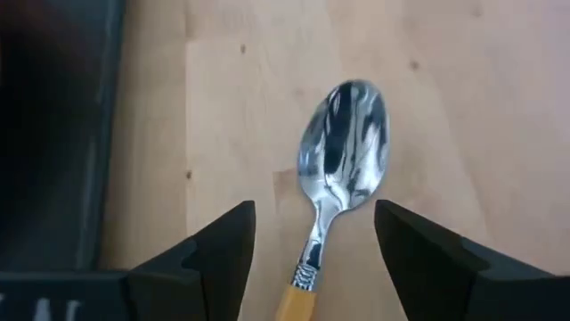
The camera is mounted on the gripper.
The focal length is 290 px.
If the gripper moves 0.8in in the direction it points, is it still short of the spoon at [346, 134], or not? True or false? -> true
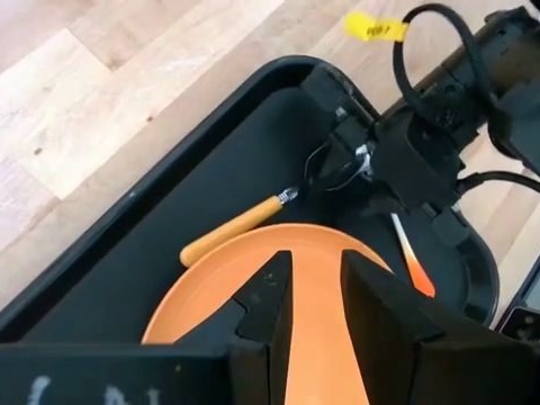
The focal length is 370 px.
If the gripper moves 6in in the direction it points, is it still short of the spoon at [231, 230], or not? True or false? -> true
